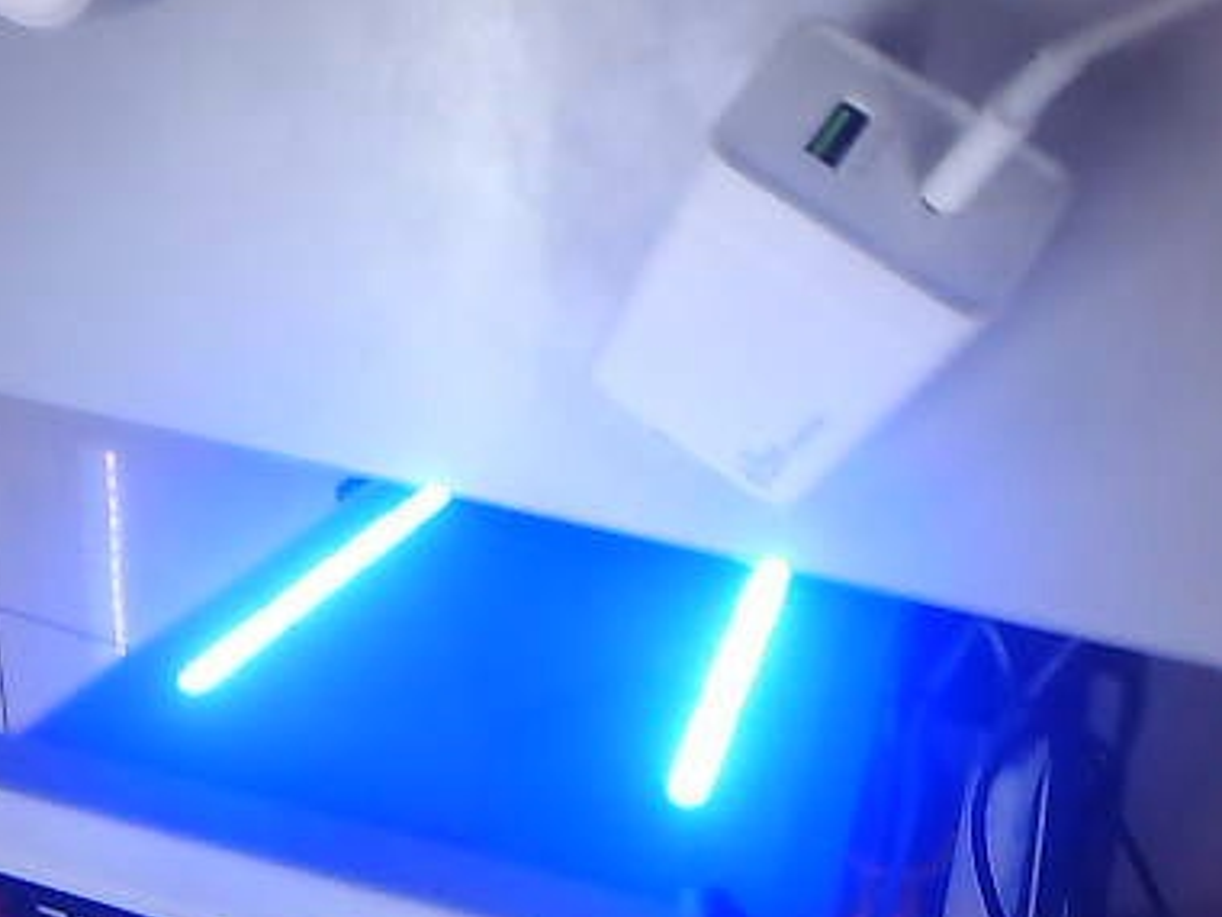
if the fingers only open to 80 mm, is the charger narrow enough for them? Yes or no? yes
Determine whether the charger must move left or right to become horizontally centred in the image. left
